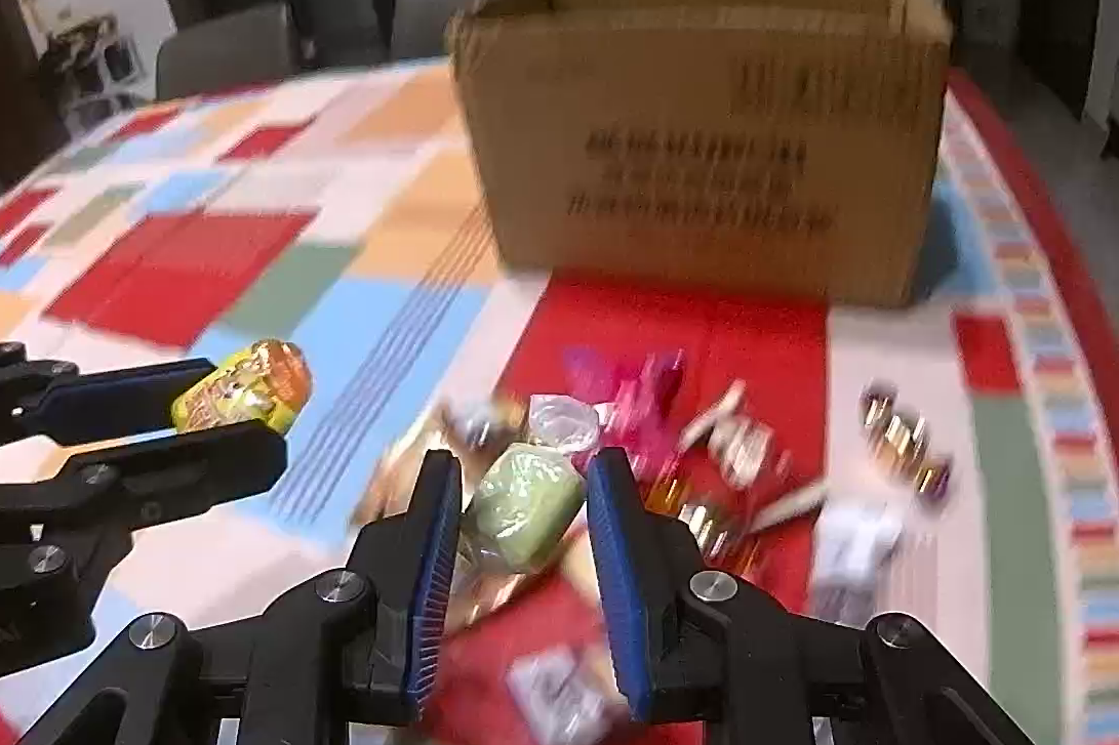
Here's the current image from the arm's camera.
Could you tell me the width of the pale green snack seen at (527, 498)? [inches]
-> 0.8 inches
Which is nearer to us in this shot, the brown cardboard box seen at (716, 124) or the pale green snack seen at (527, 498)?
A. the brown cardboard box
B. the pale green snack
-> B
